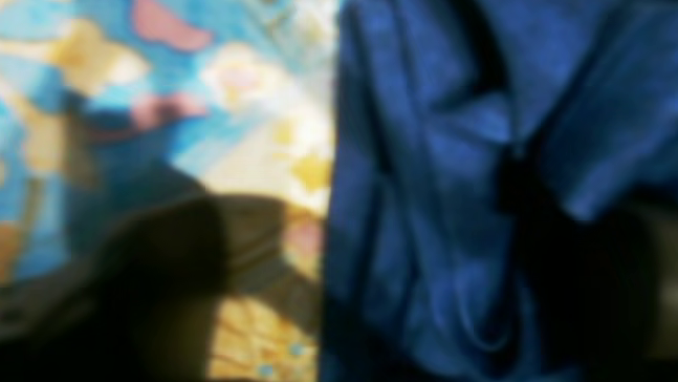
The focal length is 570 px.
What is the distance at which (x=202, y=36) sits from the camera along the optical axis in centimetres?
10.0

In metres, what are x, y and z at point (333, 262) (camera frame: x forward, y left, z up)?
(0.095, 0.001, -0.012)

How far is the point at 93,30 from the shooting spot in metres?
0.099

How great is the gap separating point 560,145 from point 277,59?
4.9cm

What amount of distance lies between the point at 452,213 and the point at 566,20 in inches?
1.36

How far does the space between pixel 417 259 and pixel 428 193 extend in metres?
0.011

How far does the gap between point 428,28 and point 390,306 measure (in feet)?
0.144

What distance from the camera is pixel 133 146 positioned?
0.103m

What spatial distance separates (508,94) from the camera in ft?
0.292

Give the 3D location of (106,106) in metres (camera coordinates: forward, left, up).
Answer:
(0.101, 0.037, 0.013)

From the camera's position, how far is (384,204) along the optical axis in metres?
0.092

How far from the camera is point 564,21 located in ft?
0.289

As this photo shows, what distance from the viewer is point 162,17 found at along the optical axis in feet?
0.326

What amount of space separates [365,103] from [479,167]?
0.021m

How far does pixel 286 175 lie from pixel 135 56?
0.030 metres

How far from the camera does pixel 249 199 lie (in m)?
0.105

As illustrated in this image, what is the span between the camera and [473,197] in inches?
3.53

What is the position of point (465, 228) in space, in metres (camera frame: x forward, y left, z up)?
(0.090, -0.020, -0.006)
